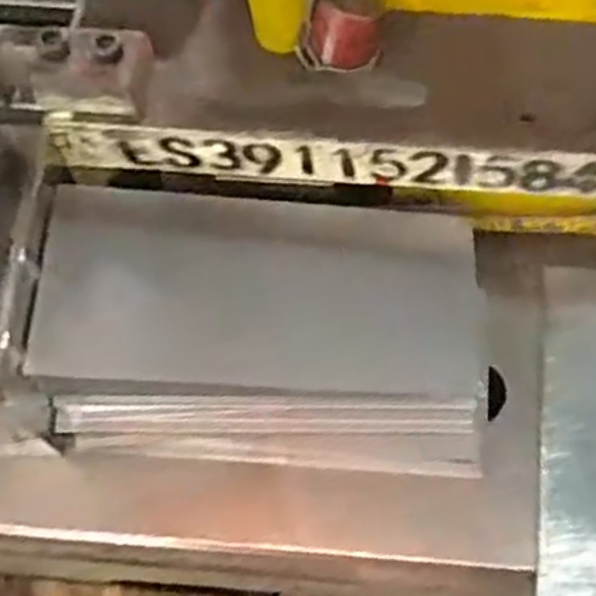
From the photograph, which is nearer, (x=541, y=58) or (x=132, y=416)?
(x=541, y=58)

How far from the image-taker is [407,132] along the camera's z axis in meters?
0.547

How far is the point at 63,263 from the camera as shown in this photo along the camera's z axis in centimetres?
53.7

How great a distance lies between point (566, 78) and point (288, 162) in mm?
172

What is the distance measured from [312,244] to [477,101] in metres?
0.137

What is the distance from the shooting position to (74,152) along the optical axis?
562 millimetres

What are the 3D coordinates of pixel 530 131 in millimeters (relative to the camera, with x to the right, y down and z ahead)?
(139, -100, 522)

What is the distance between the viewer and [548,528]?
54.9cm

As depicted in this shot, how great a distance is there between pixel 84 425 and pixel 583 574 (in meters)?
0.319

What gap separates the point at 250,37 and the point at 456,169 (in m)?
0.152

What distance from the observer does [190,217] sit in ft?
1.855

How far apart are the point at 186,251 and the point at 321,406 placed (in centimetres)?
12.8

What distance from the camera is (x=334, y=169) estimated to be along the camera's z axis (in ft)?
1.808

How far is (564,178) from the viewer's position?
0.522m

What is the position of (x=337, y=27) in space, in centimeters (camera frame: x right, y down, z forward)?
(2.2, -15.4, 50.3)

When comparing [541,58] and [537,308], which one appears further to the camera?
[537,308]

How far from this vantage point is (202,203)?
56.7cm

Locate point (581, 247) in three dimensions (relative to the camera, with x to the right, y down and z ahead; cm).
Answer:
(19.8, -3.5, 60.9)

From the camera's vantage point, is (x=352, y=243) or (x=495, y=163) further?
(x=352, y=243)

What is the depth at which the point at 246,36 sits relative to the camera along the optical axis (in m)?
0.551

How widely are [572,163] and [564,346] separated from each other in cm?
14.8
